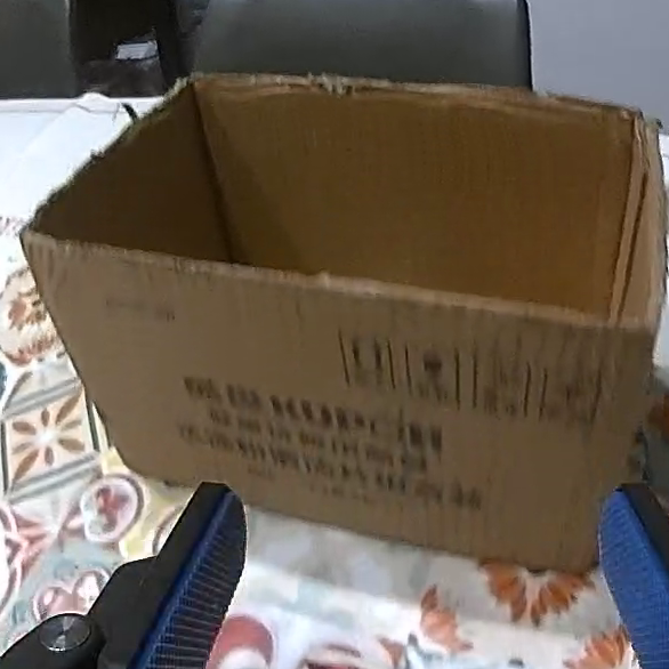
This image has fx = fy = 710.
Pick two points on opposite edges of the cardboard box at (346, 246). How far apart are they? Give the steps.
Real size ≈ 20.1 cm
Edges: (302, 517), (374, 82)
Size in pixels = √((374 − 302)² + (517 − 82)²) = 441 px
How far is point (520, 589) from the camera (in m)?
0.283
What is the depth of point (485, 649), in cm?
26.3
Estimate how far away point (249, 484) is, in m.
0.301
